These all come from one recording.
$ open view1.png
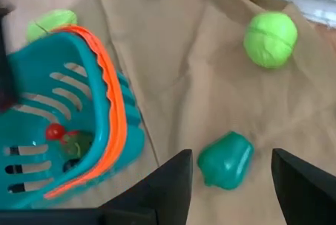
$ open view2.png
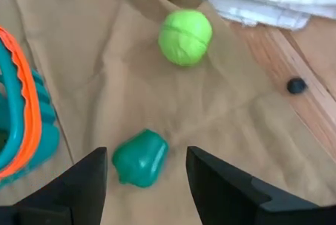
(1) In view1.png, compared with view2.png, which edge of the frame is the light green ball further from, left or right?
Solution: left
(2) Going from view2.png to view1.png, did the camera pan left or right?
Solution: left
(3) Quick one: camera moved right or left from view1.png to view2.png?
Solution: right
